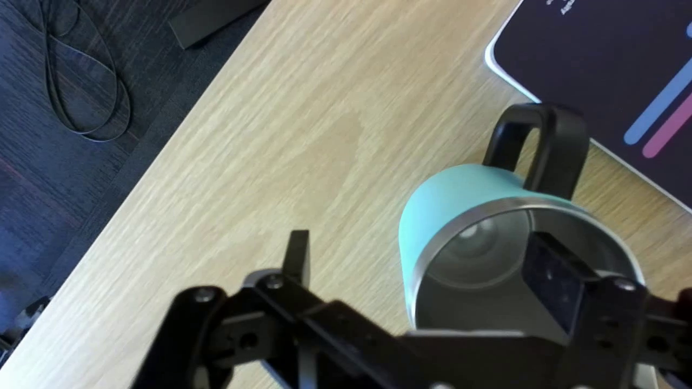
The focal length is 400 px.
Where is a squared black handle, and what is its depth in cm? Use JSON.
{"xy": [562, 145], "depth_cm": 16.1}
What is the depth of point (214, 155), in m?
0.275
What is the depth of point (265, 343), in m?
0.115
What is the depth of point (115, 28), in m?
0.987
